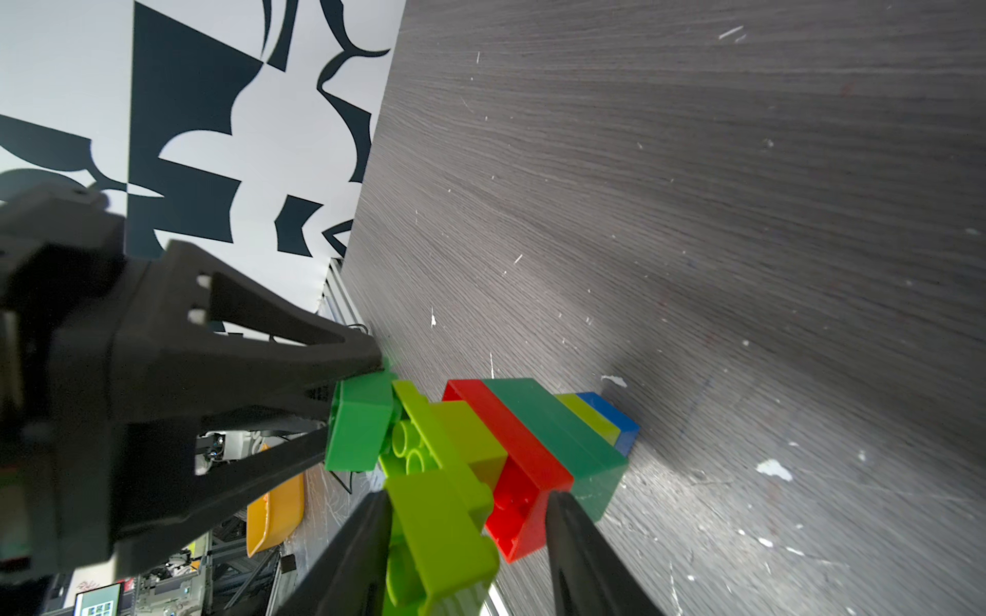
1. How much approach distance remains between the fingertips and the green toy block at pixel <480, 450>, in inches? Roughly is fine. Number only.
1
